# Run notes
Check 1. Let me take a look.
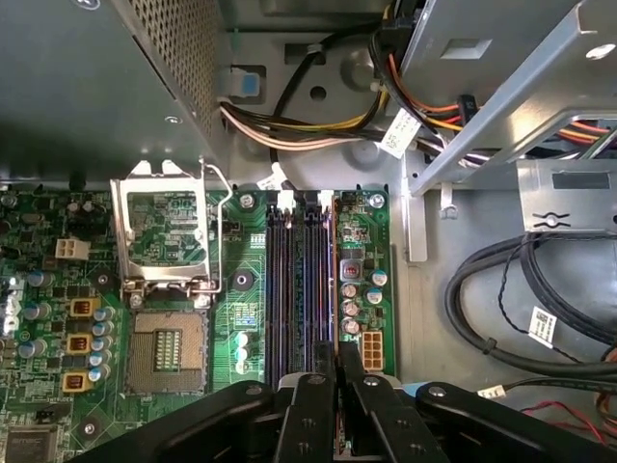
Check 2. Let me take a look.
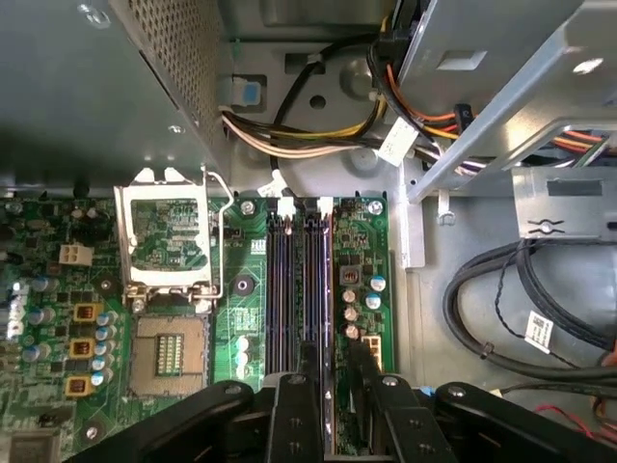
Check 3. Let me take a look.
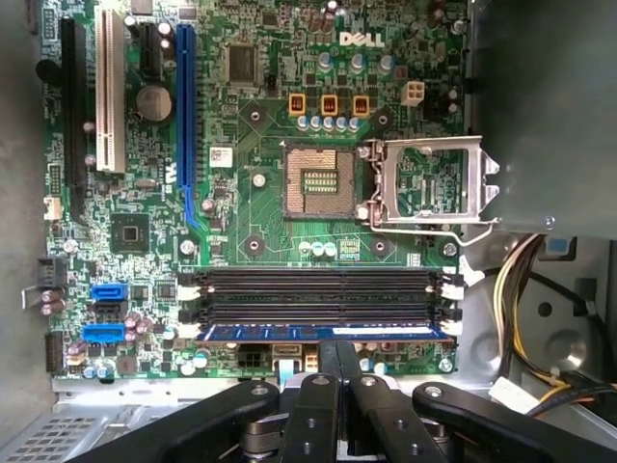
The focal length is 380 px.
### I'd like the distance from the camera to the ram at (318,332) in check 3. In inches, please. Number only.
8.3

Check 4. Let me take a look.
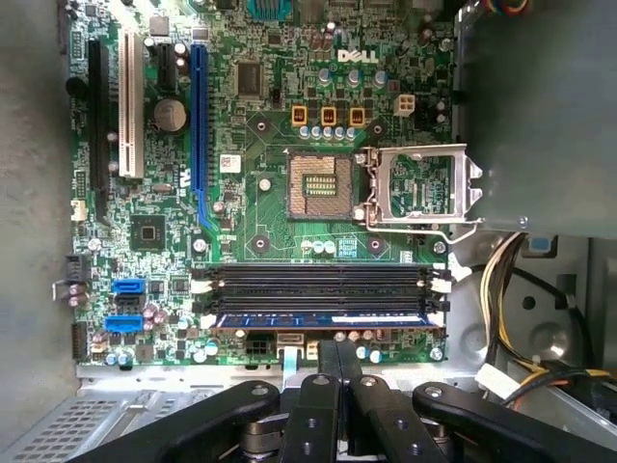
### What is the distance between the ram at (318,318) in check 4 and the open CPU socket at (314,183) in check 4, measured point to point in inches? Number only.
3.4

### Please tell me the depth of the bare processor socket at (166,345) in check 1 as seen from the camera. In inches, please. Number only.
7.8

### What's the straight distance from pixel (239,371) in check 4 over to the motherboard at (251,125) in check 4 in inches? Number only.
6.6

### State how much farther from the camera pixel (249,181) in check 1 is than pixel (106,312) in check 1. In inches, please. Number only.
1.2

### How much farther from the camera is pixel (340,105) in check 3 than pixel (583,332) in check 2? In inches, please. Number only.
1.6

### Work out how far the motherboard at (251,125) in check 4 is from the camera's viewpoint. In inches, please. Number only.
9.6

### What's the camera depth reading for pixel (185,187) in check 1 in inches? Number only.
7.5

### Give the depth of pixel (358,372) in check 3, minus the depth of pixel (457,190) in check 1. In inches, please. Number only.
-3.9

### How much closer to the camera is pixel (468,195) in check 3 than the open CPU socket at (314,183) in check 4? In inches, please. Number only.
1.4

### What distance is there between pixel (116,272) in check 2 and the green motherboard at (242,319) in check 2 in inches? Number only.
3.0

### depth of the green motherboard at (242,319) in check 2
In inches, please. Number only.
8.1

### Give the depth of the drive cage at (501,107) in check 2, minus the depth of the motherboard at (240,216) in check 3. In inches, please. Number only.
-4.4

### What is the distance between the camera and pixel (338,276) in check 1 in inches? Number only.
8.0

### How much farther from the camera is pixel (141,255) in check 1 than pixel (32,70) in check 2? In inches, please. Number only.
3.6

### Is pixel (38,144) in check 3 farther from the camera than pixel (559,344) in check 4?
no

